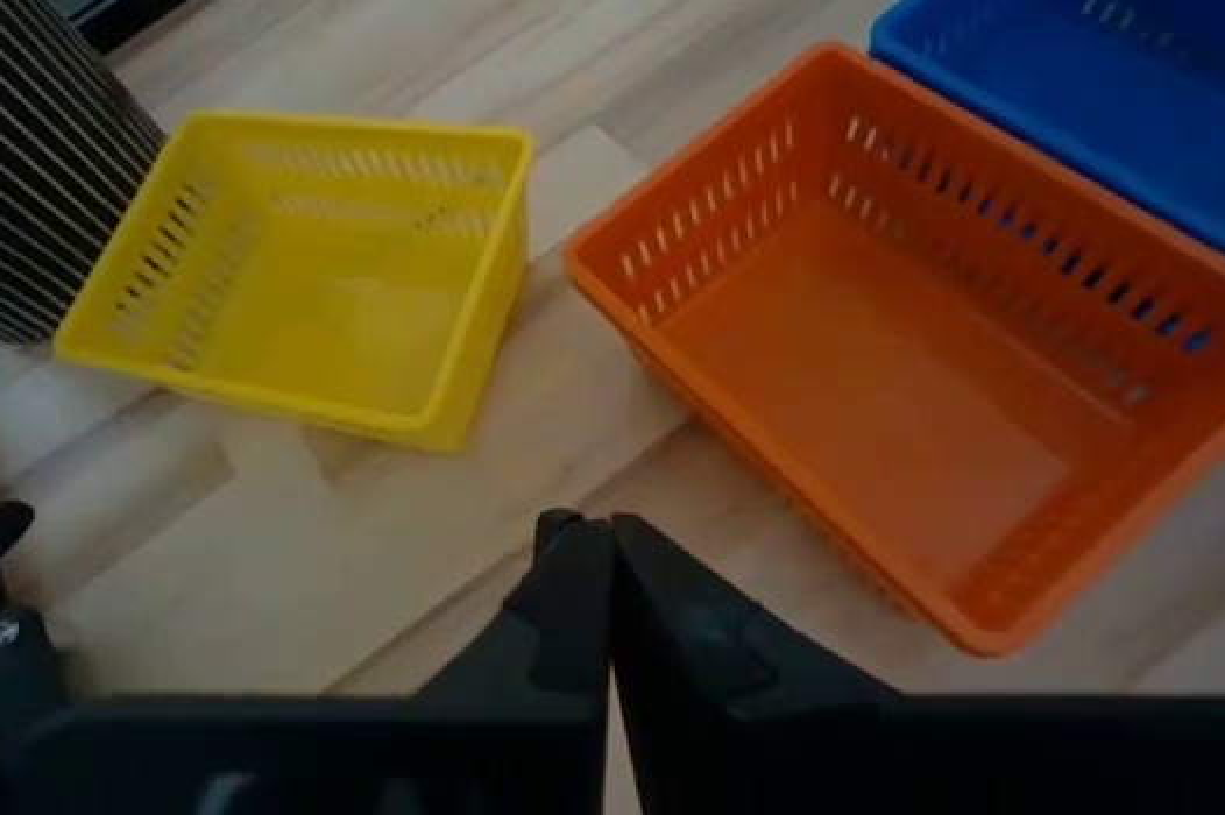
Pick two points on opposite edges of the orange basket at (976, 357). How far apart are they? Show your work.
Real span ≈ 15.3 cm
Edges: (736, 111), (1158, 515)
Apparent span = sqrt((1158 - 736)^2 + (515 - 111)^2) = 584 px
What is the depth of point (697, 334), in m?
0.274
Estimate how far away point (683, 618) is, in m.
0.072
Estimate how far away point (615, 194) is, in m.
0.308
